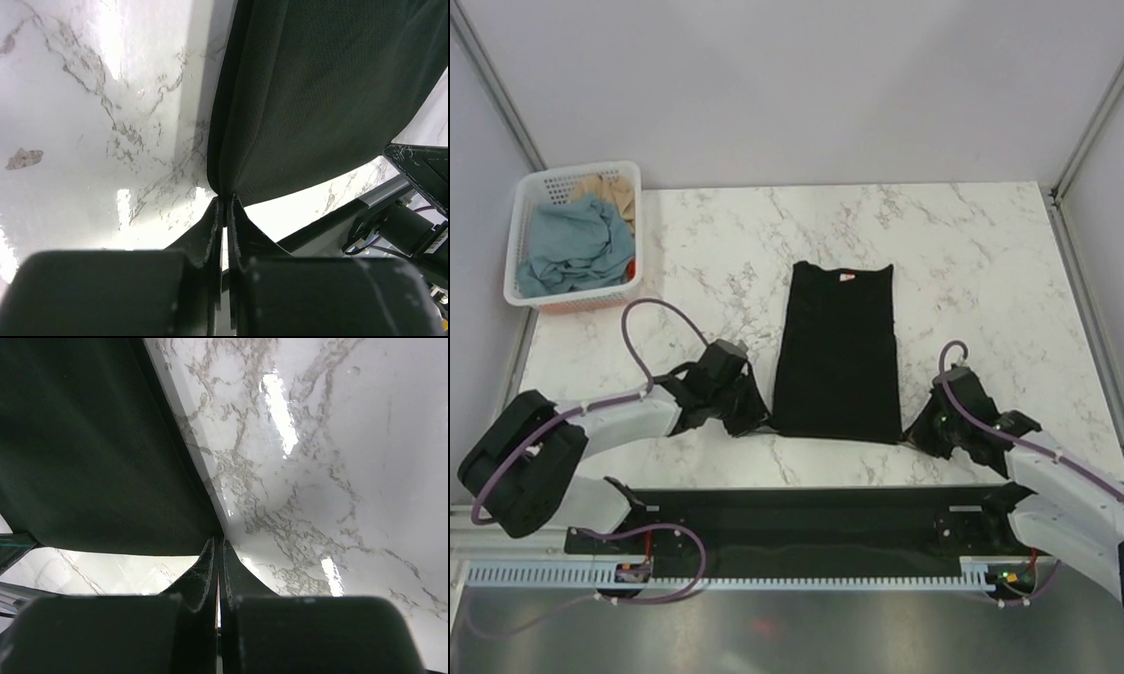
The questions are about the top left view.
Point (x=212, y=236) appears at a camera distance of 9.2 cm.
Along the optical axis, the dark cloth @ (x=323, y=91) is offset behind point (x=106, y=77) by 6.9 cm.
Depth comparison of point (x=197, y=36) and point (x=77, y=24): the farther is point (x=197, y=36).
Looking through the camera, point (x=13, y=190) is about 9.5 cm away.
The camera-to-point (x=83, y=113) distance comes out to 9.5 cm.
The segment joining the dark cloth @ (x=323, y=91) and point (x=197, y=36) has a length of 8.9 cm.
